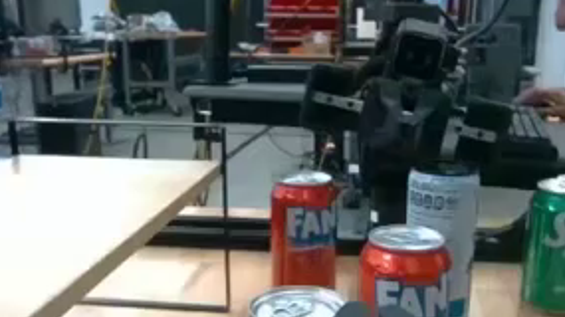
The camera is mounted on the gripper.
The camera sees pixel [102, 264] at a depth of 13in.
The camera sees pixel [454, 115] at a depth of 23in.
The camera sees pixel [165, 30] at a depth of 216in.
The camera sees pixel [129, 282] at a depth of 27in.
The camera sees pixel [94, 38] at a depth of 209in.
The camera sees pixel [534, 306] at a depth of 23in.
